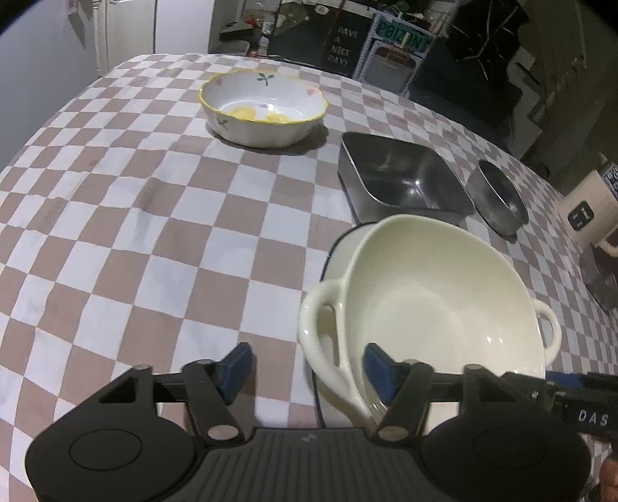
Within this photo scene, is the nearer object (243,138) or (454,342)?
(454,342)

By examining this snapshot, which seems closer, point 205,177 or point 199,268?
point 199,268

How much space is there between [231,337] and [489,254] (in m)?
0.20

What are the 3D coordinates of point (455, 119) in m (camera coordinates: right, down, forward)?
(0.941, -1.027, 1.445)

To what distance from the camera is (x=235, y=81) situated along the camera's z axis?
294 mm

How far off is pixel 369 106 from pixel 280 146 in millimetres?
231

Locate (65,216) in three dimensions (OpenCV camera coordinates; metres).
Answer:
(-0.217, -0.058, 0.185)

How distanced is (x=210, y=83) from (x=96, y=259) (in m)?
0.24

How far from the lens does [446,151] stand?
1.291ft

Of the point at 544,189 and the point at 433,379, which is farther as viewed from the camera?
the point at 544,189

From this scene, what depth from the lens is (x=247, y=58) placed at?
412 millimetres

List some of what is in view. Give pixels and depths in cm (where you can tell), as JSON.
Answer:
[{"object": "beige appliance", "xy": [587, 209]}, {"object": "cream two-handled bowl", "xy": [437, 309], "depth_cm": 21.2}, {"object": "checked tablecloth", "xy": [155, 232], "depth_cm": 20.2}]

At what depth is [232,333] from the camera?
18.3 cm

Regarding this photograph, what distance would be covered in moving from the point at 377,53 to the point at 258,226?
192.3cm

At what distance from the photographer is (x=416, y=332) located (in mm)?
197

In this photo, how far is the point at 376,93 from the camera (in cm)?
44.0

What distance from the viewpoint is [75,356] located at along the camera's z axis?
0.14 m

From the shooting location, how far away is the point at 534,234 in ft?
1.19
